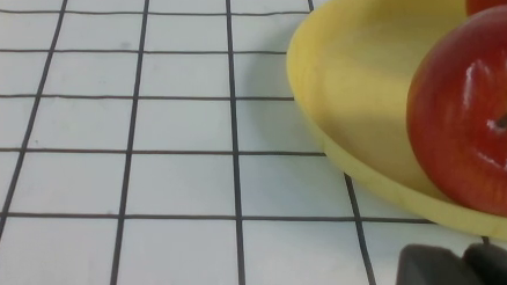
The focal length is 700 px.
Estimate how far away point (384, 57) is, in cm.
36.7
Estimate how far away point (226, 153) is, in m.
0.32
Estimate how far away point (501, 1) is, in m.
0.32
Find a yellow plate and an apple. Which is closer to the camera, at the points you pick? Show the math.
Yellow plate: at (357, 50), depth ≈ 37.2 cm
Apple: at (483, 94), depth ≈ 25.0 cm
Compare the depths: 25.0 < 37.2
Answer: apple
